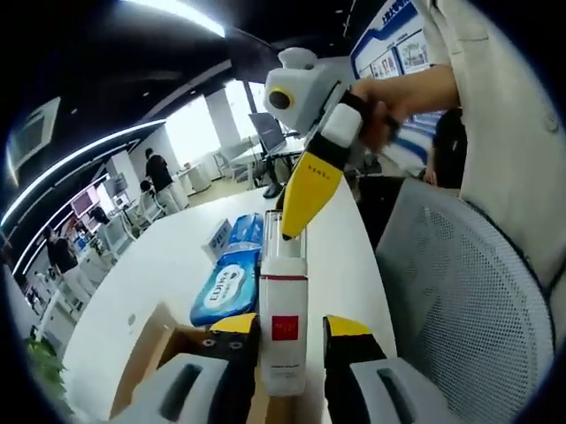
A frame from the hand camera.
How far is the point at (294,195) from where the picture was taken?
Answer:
9.8 centimeters
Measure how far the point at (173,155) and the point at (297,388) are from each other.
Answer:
551.7 centimeters
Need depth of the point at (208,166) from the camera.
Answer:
425.6 centimeters
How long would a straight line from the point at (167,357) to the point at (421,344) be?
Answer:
32.8 centimeters
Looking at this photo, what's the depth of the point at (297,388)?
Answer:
8.6 centimeters
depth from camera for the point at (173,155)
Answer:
403.5 centimeters
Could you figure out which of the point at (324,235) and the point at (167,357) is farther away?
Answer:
the point at (324,235)
